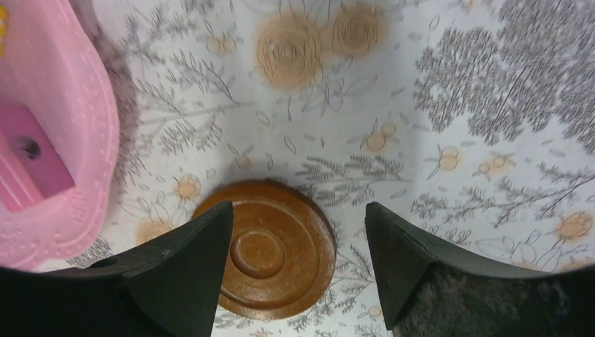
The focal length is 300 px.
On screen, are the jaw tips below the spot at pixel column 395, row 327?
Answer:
No.
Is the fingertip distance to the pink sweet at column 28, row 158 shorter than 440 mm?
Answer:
Yes.
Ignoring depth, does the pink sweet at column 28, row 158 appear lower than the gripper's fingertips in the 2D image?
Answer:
No.
